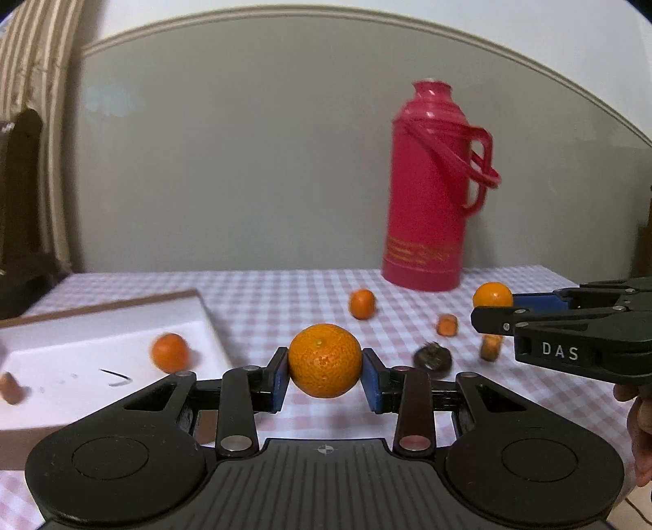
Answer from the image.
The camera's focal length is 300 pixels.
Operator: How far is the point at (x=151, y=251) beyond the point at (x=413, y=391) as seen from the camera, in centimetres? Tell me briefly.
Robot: In this image, the point at (x=151, y=251) is behind the point at (x=413, y=391) by roughly 47.7 cm.
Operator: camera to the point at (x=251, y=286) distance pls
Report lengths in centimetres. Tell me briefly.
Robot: Relative to the camera, the point at (x=251, y=286) sits at a depth of 49.0 cm.
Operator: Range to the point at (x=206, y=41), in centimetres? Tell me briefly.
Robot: The point at (x=206, y=41) lies at roughly 43.2 cm from the camera.
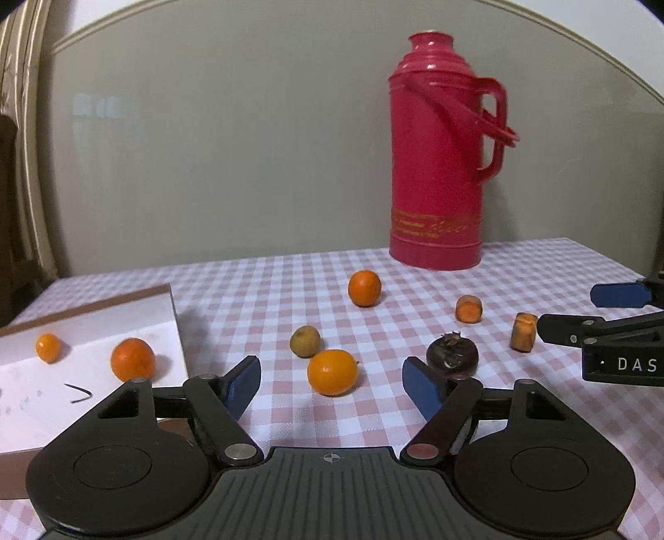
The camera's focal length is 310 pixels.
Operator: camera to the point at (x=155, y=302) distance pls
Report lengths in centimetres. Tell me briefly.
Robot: Relative to the camera, the point at (x=155, y=302) sits at a depth of 29.4 cm.
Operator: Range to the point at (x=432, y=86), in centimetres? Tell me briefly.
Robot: The point at (x=432, y=86) lies at roughly 31.7 cm from the camera.
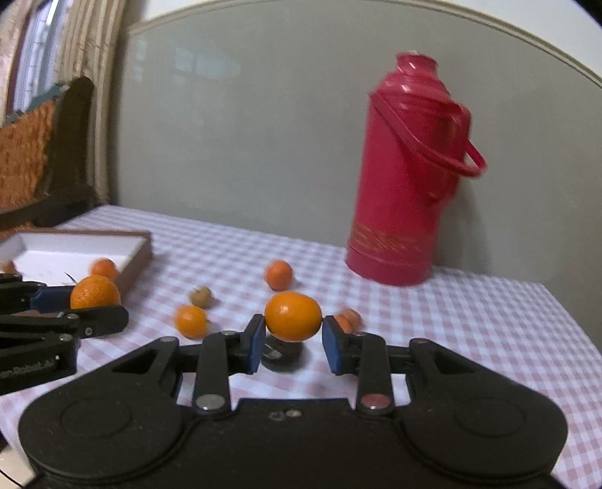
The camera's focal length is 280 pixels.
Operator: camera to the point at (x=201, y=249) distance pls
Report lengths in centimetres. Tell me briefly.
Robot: Relative to the camera, the point at (x=201, y=249) sits at a depth of 46.2 cm.
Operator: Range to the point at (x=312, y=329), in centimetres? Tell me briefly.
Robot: The point at (x=312, y=329) lies at roughly 13.8 cm from the camera.
